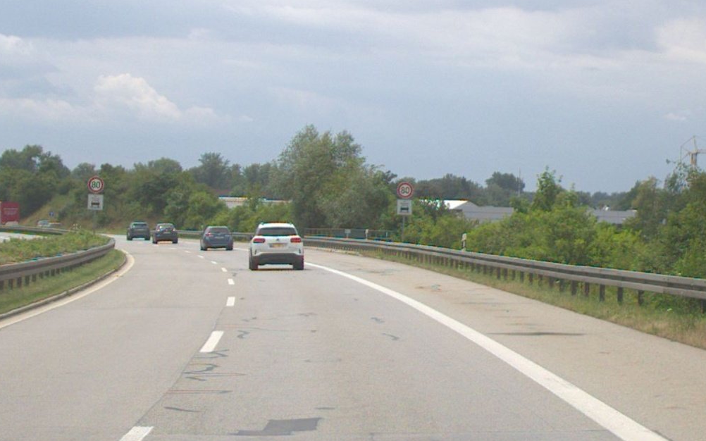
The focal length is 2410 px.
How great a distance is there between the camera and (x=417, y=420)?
1934 cm

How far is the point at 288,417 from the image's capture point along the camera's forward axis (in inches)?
789

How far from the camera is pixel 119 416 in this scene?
2018 cm

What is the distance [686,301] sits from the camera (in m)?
40.0

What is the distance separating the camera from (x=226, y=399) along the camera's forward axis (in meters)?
22.3

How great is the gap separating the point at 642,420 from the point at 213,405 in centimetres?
416

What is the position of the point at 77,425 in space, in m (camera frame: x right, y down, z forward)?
(-2.21, 1.63, 19.32)

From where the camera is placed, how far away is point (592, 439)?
57.5ft

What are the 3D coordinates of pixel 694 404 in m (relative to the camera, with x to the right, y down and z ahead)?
(2.97, 1.59, 20.99)

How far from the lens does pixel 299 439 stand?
707 inches

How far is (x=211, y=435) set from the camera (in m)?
18.4

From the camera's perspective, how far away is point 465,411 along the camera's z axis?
797 inches

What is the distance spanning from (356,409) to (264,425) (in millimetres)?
1803

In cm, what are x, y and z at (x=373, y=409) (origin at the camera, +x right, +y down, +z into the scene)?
(17, 161, 2066)
